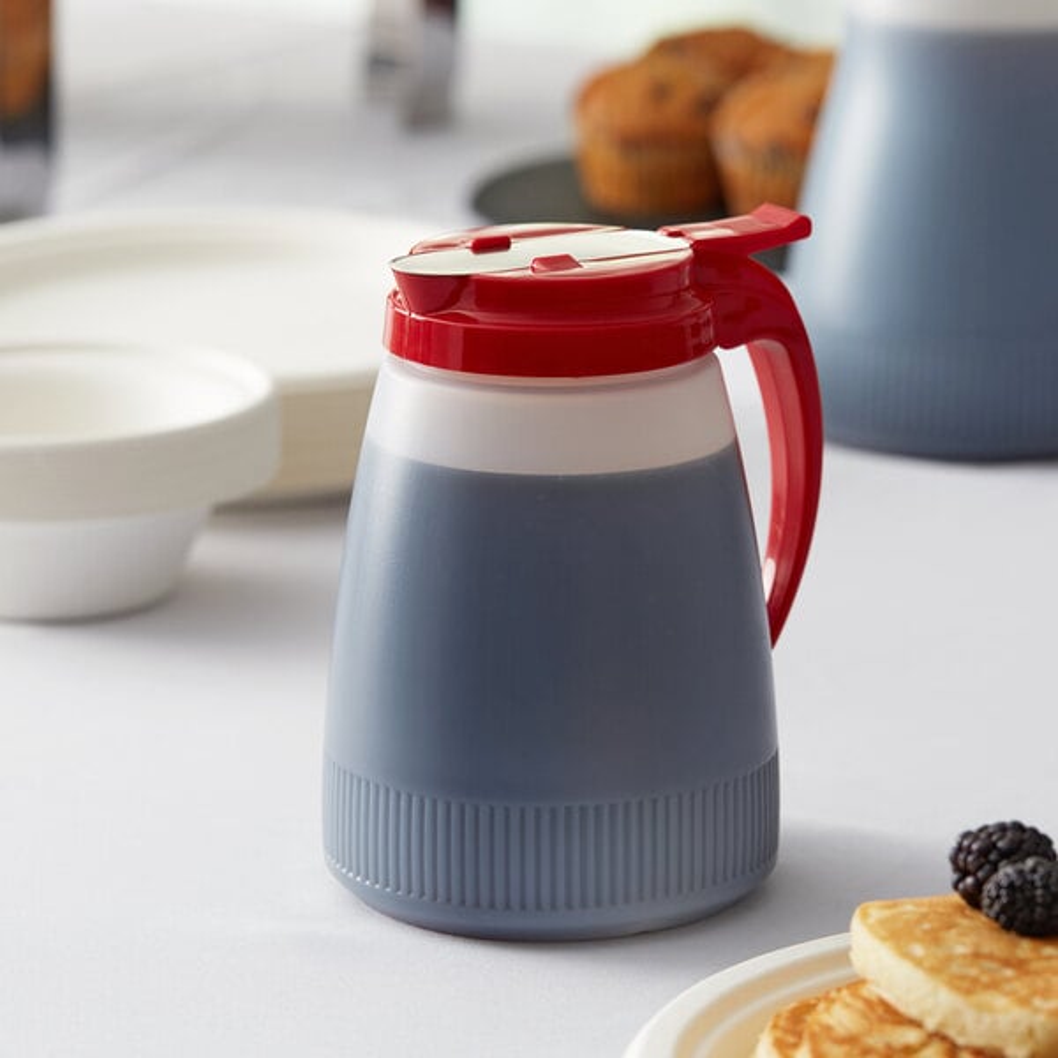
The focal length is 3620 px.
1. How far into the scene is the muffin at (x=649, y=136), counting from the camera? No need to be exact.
5 feet
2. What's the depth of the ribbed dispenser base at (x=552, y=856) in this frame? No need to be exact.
3 feet
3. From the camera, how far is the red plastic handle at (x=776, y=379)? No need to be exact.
3 feet
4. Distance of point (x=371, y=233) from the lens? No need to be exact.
4 feet
